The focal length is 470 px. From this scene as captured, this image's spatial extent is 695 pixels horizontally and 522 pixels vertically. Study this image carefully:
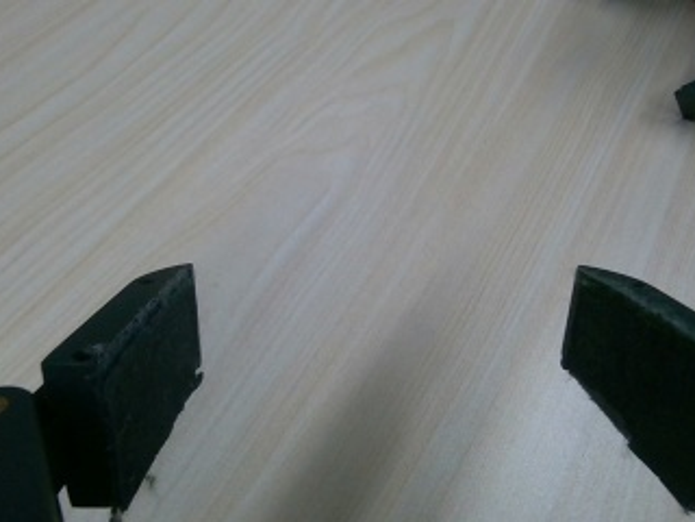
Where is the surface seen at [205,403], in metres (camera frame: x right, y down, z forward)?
(-0.047, 0.047, 0.156)

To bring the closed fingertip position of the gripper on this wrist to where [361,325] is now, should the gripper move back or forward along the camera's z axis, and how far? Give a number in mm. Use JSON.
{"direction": "forward", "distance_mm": 57}

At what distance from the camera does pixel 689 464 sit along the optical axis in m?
0.069

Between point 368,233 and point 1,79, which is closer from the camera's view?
point 368,233

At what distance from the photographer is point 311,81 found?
22.7cm

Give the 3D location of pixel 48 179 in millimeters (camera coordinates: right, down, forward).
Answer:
(-125, -34, 195)

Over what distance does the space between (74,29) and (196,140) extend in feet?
0.341

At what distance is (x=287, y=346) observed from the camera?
0.545 ft

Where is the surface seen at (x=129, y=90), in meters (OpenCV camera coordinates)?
(-0.103, -0.081, 0.221)

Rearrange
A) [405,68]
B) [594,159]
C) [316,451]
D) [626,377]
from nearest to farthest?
[626,377] < [316,451] < [594,159] < [405,68]

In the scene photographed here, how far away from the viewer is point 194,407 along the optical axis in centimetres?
15.5

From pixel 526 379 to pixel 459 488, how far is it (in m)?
0.044

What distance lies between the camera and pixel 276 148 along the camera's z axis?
0.678 feet

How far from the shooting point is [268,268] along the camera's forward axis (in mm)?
180

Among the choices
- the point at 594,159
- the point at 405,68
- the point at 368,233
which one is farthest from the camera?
the point at 405,68

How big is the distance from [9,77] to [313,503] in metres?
0.236

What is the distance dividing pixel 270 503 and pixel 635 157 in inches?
8.15

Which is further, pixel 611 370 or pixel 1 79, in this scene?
pixel 1 79

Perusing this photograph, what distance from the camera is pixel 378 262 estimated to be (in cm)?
18.3

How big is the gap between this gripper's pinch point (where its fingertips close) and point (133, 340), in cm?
5.9

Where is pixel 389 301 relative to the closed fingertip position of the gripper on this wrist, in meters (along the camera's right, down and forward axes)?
(0.008, 0.007, 0.062)

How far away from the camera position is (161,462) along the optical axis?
147 mm

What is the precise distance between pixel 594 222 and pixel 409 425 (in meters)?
0.114

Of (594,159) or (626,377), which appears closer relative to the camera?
(626,377)

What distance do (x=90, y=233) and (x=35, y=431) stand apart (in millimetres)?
145

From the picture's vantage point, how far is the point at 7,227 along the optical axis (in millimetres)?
184

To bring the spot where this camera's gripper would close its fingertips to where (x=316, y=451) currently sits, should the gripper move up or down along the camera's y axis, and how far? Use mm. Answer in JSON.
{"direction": "down", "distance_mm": 53}
